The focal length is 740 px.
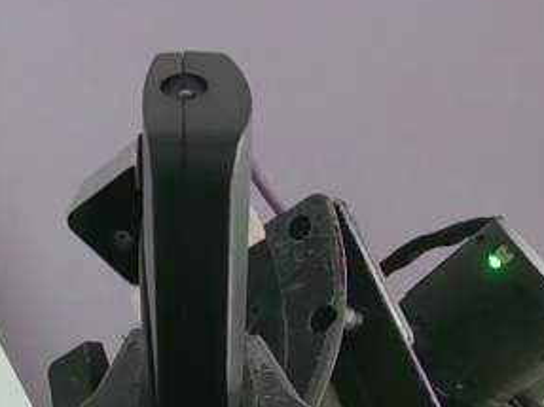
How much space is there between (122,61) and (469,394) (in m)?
0.577

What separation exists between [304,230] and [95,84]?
1.912 feet

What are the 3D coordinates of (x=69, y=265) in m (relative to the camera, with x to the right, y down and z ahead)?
(-0.215, 0.066, 0.765)

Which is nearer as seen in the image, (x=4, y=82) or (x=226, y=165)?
(x=226, y=165)

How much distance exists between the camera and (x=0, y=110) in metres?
0.758

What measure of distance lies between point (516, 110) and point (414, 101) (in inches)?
4.13

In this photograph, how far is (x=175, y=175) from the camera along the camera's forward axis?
0.078 metres

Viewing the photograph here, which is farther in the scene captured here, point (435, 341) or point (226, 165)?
point (435, 341)

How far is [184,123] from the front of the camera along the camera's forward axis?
0.266 ft

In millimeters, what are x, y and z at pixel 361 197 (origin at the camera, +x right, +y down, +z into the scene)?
(90, -5, 777)

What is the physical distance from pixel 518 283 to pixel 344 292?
9.2 centimetres

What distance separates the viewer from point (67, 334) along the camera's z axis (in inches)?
30.22

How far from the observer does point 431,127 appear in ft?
2.556

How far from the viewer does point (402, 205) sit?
78.0 centimetres

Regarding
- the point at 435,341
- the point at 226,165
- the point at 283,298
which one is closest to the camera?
the point at 226,165

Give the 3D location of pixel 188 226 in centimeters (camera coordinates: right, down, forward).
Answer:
(-0.9, 0.3, 8.1)

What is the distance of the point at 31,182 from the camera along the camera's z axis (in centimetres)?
76.1

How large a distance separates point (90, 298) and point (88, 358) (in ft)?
1.751

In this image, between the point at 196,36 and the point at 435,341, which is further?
the point at 196,36

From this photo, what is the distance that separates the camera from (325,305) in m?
0.201

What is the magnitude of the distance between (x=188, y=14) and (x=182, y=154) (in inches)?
28.18

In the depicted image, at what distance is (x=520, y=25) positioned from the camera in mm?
780

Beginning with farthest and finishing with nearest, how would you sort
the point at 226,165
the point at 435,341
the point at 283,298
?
1. the point at 435,341
2. the point at 283,298
3. the point at 226,165
